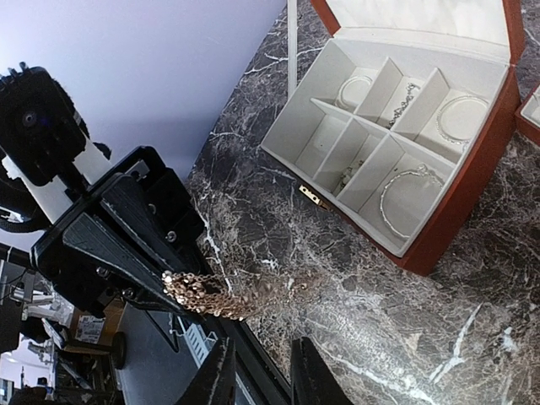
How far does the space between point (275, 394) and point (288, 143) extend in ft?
0.980

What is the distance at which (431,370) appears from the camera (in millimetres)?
173

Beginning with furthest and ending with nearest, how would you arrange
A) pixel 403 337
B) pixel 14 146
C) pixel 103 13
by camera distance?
pixel 103 13 > pixel 403 337 > pixel 14 146

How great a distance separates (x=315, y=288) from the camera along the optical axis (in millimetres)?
291

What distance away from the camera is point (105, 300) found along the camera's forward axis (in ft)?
0.517

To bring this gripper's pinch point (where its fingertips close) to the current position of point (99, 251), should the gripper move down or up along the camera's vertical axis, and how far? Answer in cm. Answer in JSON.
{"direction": "up", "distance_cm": 3.0}

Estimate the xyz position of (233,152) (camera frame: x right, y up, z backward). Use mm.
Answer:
(-53, 94, -527)

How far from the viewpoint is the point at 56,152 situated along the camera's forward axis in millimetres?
108

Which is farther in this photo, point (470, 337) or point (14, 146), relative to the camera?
point (470, 337)

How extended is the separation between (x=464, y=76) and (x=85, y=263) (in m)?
0.316

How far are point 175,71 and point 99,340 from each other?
0.782 meters

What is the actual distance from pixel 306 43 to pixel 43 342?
142.15 inches

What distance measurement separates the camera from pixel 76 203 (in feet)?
0.470

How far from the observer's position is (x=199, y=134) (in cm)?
68.4

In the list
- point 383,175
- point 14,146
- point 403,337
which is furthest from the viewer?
point 383,175

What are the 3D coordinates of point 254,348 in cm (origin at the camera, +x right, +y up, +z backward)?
(-0.9, -17.8, -32.3)

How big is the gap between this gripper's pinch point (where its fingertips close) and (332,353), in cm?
19.1

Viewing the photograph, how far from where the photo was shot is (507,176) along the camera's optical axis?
174 mm

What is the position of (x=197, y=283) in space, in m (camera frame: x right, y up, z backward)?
(-0.024, -0.029, -0.101)

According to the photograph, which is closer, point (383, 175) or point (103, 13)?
point (383, 175)

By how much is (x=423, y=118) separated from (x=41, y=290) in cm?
103.0

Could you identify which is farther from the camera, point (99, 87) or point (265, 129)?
point (99, 87)

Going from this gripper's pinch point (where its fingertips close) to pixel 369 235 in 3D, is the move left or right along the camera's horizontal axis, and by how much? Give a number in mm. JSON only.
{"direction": "right", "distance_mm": 77}

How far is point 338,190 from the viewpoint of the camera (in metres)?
0.302

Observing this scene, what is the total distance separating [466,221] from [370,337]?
128 mm

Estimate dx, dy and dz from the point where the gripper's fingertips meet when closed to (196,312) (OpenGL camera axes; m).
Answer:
(-0.025, 0.011, -0.008)

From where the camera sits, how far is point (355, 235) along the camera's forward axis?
0.908 feet
